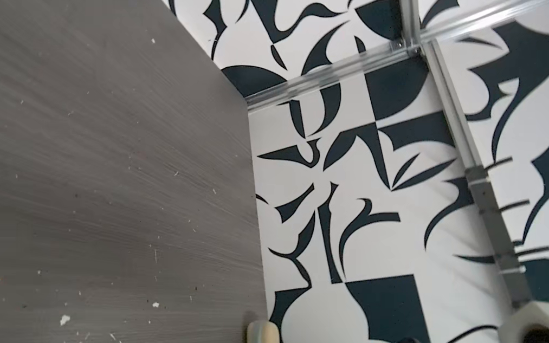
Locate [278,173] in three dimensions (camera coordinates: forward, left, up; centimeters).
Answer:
(94.0, -0.4, -0.5)

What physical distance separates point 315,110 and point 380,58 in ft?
0.605

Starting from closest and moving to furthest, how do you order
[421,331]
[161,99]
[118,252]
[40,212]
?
[40,212] → [118,252] → [161,99] → [421,331]

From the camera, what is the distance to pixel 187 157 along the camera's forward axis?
60.1cm

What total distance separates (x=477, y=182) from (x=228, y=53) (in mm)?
568

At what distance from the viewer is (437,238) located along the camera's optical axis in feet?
2.554

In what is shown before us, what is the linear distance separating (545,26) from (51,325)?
3.290ft

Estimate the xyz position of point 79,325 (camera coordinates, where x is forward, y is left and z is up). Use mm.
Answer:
(326, 189, -140)

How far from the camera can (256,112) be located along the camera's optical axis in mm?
1018

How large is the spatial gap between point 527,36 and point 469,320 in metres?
0.557

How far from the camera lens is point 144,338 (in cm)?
40.6

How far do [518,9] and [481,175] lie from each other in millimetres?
358

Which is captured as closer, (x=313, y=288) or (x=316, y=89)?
(x=313, y=288)

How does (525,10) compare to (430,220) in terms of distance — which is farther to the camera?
(525,10)

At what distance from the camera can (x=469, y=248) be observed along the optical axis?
75.4 centimetres

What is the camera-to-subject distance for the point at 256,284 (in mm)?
748

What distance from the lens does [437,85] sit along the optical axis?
0.857 m

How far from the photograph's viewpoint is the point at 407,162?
845mm

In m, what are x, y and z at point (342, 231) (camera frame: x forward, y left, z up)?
(0.845, -0.144, -0.124)

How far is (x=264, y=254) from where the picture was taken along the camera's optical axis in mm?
890

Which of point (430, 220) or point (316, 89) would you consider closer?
point (430, 220)

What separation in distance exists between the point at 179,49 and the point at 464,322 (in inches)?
27.56

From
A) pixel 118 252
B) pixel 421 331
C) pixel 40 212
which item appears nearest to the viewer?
pixel 40 212
